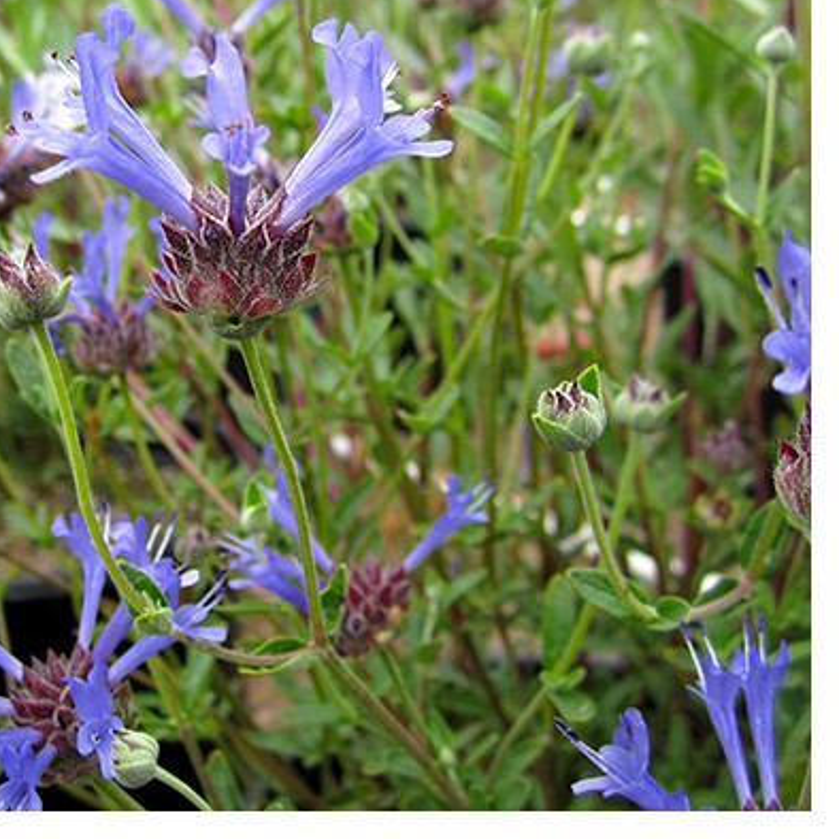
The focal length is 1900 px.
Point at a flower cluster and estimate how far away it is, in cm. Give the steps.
Position in the image: (239, 218)
Edges: (35, 175), (448, 150)
Span in the image = √((448 - 35)² + (175 - 150)²) = 414 px
Physical span ≈ 4.8 cm
Depth = focal length · physical span / span in the image = 1900 · 4.8 / 414 = 22.0 cm
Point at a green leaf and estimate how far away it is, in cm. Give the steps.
Position in the image: (556, 618)
Edges: (548, 667), (561, 576)
Span in the image = √((561 - 548)² + (667 - 576)²) = 92 px
Physical span ≈ 1.4 cm
Depth = focal length · physical span / span in the image = 1900 · 1.4 / 92 = 28.9 cm
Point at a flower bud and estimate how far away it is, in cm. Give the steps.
Position in the image: (797, 475)
Edges: (805, 407), (805, 537)
Span in the image = 537 - 407 = 130 px
Physical span ≈ 1.6 cm
Depth = focal length · physical span / span in the image = 1900 · 1.6 / 130 = 23.4 cm
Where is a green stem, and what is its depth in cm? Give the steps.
Position in the image: (290, 478)
Edges: (252, 337), (324, 646)
Span in the image = √((324 - 252)² + (646 - 337)²) = 317 px
Physical span ≈ 3.6 cm
Depth = focal length · physical span / span in the image = 1900 · 3.6 / 317 = 21.6 cm
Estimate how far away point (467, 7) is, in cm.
38.0
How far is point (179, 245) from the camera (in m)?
0.224
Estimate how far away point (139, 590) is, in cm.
24.4
